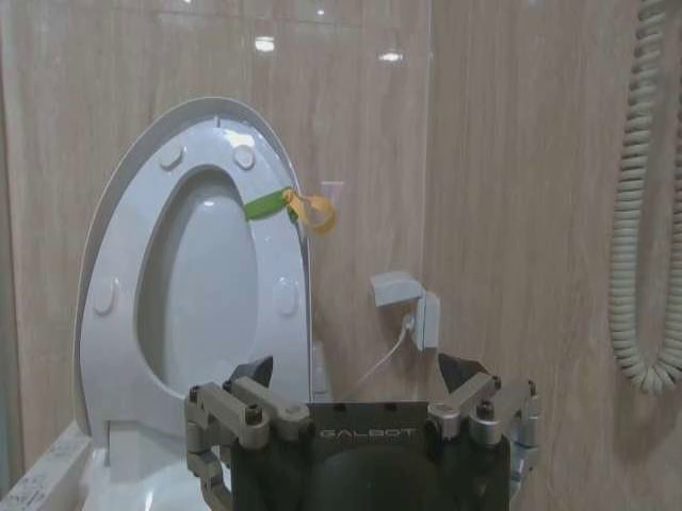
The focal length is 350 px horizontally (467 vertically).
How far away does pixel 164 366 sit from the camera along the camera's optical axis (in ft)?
1.98

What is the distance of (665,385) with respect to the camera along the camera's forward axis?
282 millimetres

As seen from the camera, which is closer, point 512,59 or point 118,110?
point 512,59

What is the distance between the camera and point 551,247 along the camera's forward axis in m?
0.43

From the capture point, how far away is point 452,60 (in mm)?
762

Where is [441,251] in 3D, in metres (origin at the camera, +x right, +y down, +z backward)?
(0.227, -0.014, -0.806)

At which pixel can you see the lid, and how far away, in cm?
(208,256), 63.5 cm

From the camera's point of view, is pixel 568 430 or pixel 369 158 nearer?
pixel 568 430

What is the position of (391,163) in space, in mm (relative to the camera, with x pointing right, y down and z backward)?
(126, -196, -929)

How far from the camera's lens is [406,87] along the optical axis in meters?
0.92

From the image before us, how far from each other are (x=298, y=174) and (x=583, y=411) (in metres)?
0.72

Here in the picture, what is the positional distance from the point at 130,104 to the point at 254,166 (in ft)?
1.58

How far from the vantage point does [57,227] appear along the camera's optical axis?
2.803 ft

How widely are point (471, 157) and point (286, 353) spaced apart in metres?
0.45

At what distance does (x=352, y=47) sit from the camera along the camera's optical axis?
904mm

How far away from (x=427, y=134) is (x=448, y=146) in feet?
0.51

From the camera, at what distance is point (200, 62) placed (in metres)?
0.87
